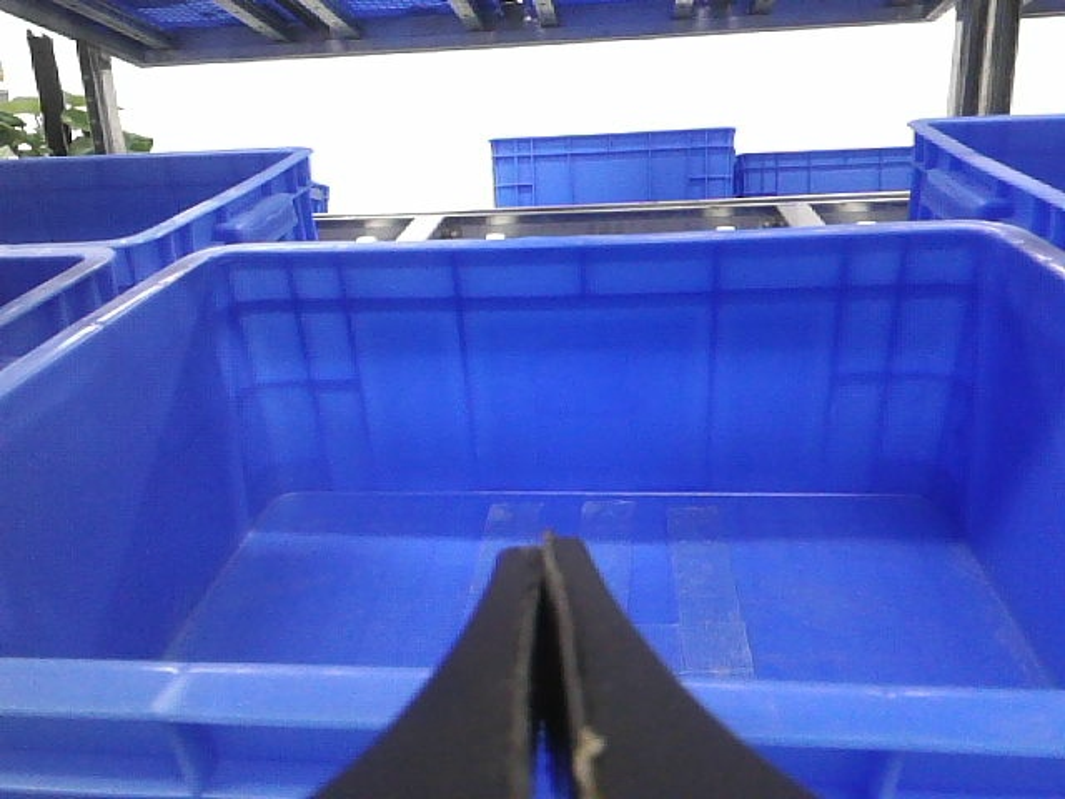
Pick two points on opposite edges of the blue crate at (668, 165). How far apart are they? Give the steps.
Actual size ≈ 42.1 cm
Edges: (494, 174), (734, 162)
Apparent size = √((734 - 494)² + (174 - 162)²) = 240 px
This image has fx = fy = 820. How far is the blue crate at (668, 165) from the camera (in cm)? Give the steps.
Distance from the camera = focal length × actual size / apparent size = 820 × 42.1 / 240 = 143.8 cm
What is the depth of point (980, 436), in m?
0.423
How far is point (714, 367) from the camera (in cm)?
45.5
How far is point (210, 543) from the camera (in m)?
0.443
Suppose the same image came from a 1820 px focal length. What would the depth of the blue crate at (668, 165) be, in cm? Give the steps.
Distance from the camera = focal length × actual size / apparent size = 1820 × 42.1 / 240 = 319.3 cm
